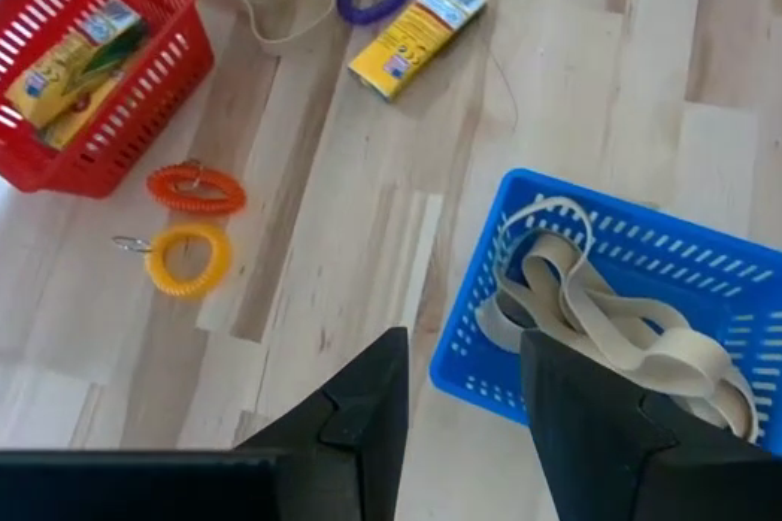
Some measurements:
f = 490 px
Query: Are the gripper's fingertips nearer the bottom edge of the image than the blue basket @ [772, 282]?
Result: yes
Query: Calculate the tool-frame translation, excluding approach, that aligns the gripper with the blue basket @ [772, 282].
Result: right 160 millimeters, down 29 millimeters
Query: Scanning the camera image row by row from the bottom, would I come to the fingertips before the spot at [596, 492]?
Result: no
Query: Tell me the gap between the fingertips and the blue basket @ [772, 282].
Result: about 201 millimeters
